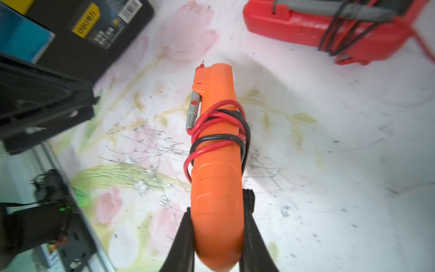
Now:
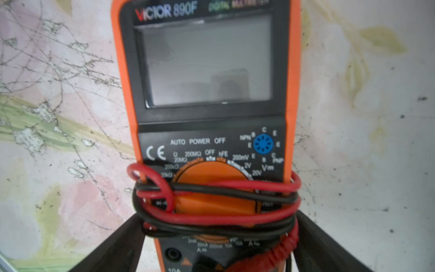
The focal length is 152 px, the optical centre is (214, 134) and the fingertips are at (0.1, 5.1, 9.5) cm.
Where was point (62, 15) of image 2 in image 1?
[163, 127]
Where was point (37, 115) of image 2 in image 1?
[146, 173]
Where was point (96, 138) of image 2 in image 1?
[173, 182]
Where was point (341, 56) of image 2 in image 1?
[287, 127]
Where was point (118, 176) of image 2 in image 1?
[183, 203]
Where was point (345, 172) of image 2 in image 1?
[309, 187]
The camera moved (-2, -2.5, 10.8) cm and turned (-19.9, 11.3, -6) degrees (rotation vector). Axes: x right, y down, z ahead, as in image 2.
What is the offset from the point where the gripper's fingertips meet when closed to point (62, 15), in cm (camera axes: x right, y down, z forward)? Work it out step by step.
Match in image 1: (163, 127)
Lens distortion: small
With the camera's turn undone = (163, 127) rotated by (19.9, -11.3, 6) degrees = (124, 59)
Shift in x = 124 - 62 = 62 px
Pixels from centre = 124 - 214 = -90 px
Depth = (focal length × move right - pixels from centre × move ahead) / shift = (152 × (-2) - (-90) × 10.8) / 62 = (-304 - (-972)) / 62 = 668 / 62 = 10.8 cm
Right of the camera ≈ -10.8 cm
Down from the camera ≈ -7.8 cm
From the fingertips = (right, down, depth) - fingertips = (-10.8, -7.8, 10.8) - (0.1, 5.1, 9.5) = (-10.9, -12.9, 1.3) cm
Between the fingers? no
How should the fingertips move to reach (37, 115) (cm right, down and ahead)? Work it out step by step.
Match in image 1: (146, 173)
Lens distortion: small
With the camera's turn undone = (146, 173) rotated by (19.9, -11.3, 6) degrees = (106, 111)
Shift in x = 106 - 37 = 69 px
Pixels from centre = 106 - 214 = -108 px
Depth = (focal length × move right - pixels from centre × move ahead) / shift = (152 × (-2) - (-108) × 10.8) / 69 = (-304 - (-1166.4)) / 69 = 862.4 / 69 = 12.5 cm
Right of the camera ≈ -14.6 cm
Down from the camera ≈ -1.4 cm
From the fingertips = (right, down, depth) - fingertips = (-14.6, -1.4, 12.5) - (0.1, 5.1, 9.5) = (-14.7, -6.5, 3.0) cm
Between the fingers? no
